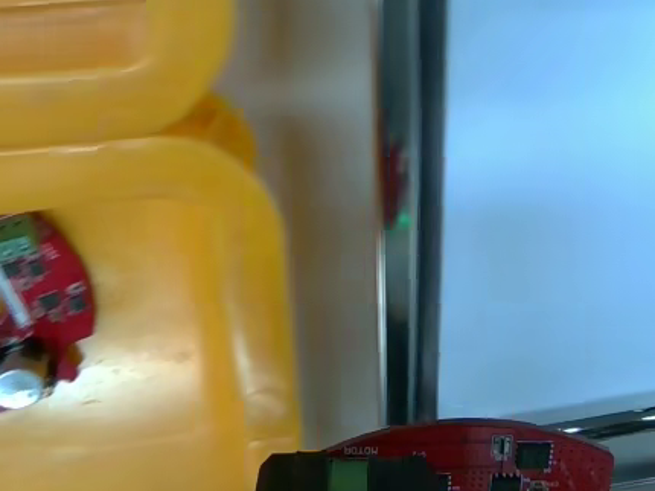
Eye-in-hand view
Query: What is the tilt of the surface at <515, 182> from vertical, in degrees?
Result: 89°
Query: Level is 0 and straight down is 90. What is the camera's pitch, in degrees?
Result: 59°
